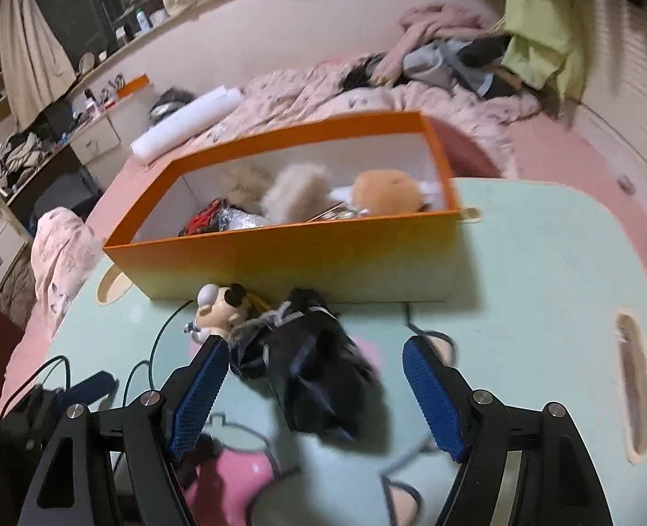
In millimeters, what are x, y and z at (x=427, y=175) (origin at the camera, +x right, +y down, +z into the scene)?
(82, -69, 205)

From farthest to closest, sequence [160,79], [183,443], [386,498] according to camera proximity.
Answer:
[160,79] → [386,498] → [183,443]

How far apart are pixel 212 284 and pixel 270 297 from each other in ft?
0.119

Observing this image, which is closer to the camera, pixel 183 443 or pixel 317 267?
pixel 183 443

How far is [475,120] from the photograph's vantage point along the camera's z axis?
503 millimetres

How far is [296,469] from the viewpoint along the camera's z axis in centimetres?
10.8

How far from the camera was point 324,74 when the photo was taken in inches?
38.45

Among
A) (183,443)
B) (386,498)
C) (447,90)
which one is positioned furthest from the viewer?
(447,90)

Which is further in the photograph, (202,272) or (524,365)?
(202,272)

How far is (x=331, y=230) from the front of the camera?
0.120 m

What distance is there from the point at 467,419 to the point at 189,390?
83mm

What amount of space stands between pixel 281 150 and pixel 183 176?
0.103 meters

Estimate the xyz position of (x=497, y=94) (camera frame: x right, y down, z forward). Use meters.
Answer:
(0.506, -0.491, 0.598)

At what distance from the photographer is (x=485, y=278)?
15.5cm

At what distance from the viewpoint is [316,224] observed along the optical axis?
118 mm

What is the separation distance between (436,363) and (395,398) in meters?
0.047

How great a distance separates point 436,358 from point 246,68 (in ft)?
4.623

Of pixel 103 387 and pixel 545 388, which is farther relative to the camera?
pixel 103 387

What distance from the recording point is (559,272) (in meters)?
0.141

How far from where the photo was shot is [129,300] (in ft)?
0.697

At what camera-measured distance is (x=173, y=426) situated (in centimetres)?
6.0

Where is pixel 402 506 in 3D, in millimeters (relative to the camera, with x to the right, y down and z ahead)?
(35, 105, 86)

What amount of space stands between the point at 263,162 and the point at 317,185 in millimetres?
58
